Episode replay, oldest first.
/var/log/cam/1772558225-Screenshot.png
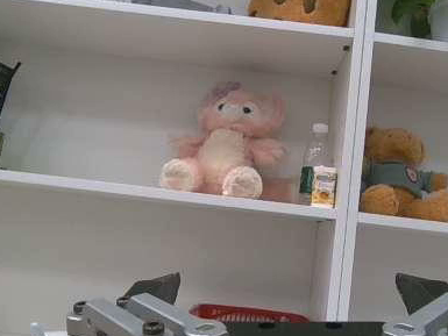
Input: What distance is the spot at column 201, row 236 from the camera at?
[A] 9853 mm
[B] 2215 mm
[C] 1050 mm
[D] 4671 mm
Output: C
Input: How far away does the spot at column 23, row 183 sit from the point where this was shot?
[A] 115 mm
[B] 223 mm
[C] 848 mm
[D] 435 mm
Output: C
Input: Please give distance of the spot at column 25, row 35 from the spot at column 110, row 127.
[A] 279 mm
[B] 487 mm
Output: A
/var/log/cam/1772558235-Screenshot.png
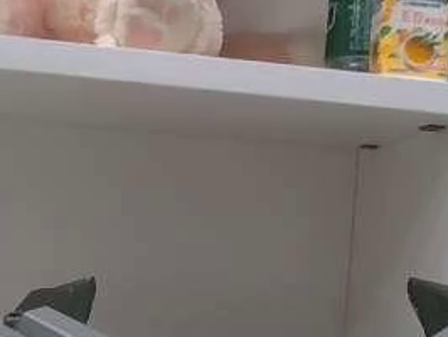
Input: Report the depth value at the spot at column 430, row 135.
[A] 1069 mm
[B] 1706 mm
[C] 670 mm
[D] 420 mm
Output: D
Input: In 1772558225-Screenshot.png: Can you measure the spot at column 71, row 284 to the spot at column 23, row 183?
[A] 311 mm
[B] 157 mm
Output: A
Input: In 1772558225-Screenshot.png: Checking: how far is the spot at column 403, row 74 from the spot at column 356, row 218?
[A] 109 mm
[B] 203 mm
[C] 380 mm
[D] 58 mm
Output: C
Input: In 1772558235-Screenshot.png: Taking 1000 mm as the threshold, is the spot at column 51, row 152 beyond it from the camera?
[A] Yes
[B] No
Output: B
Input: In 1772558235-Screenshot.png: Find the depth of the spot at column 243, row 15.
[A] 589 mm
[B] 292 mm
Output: A
